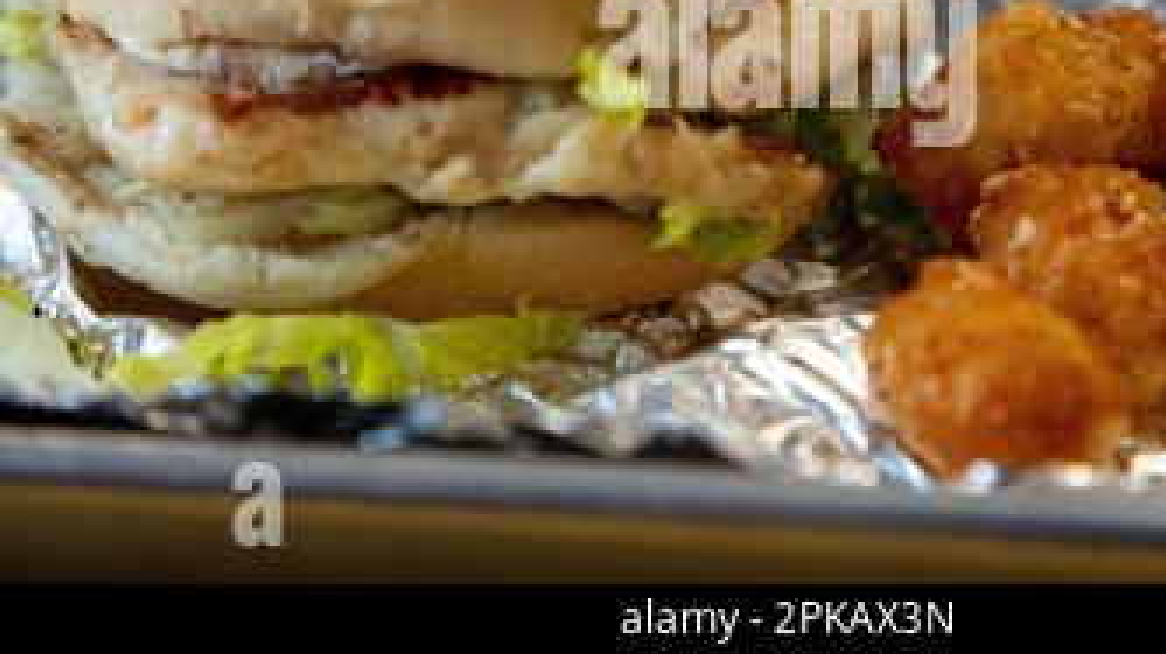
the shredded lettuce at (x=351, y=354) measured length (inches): 2.1
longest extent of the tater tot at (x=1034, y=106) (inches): 1.5
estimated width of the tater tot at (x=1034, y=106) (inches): 0.8
